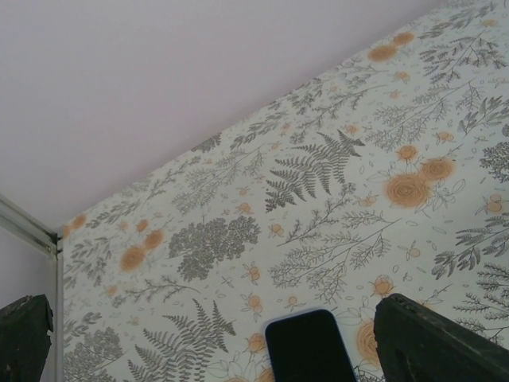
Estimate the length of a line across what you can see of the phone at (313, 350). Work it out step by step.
True span ≈ 7.1 cm
Edge pixels: (270, 362), (343, 343)
Span in the image = √((343 − 270)² + (362 − 343)²) = 75 px
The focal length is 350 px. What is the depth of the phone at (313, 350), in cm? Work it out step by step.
Depth = focal length × true span ÷ span in the image = 350 × 7.1 ÷ 75 = 33.1 cm
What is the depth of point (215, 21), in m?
0.475
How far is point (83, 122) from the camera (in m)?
0.518
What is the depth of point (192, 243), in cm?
46.7
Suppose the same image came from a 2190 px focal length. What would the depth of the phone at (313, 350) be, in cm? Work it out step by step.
Depth = focal length × true span ÷ span in the image = 2190 × 7.1 ÷ 75 = 207.3 cm
